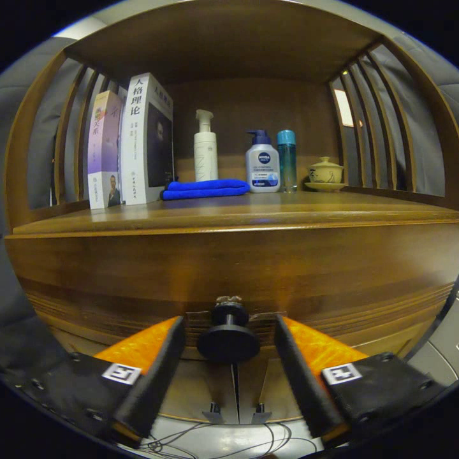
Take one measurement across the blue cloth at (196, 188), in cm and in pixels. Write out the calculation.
Actual size ≈ 13.5 cm
Edge pixels: (163, 191), (249, 185)
Size in pixels = √((249 - 163)² + (191 - 185)²) = 86 px
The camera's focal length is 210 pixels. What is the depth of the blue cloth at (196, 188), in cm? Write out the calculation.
Depth = focal length × actual size / size in pixels = 210 × 13.5 / 86 = 33.0 cm
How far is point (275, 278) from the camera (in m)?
0.141
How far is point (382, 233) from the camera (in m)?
0.130
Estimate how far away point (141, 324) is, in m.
0.153
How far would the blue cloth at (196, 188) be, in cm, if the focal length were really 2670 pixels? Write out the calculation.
Depth = focal length × actual size / size in pixels = 2670 × 13.5 / 86 = 419.1 cm
